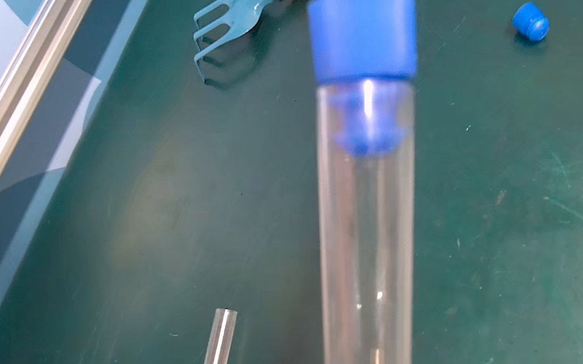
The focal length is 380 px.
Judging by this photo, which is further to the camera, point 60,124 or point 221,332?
point 60,124

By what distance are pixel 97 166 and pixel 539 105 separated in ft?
1.438

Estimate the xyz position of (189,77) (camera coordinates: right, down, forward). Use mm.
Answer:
(-101, -99, 440)

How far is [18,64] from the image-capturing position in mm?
450

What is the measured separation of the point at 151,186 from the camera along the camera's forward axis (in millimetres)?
397

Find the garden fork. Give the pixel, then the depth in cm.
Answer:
[249, 13], 39.3 cm

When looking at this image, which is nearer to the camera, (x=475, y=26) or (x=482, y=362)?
(x=482, y=362)

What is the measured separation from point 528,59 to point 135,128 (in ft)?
1.276

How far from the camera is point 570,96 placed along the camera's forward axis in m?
0.204

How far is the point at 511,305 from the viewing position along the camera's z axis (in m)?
0.178

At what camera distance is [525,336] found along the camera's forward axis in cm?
16.8

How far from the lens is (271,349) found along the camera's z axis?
0.821 feet

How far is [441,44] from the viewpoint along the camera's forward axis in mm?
273

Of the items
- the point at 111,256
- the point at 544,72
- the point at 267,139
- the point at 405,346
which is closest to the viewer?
the point at 405,346

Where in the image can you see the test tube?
(365, 262)

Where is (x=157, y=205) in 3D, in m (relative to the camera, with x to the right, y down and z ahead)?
(-0.118, 0.023, 0.380)

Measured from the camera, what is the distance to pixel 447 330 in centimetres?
19.1

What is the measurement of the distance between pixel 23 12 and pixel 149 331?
36.8 cm
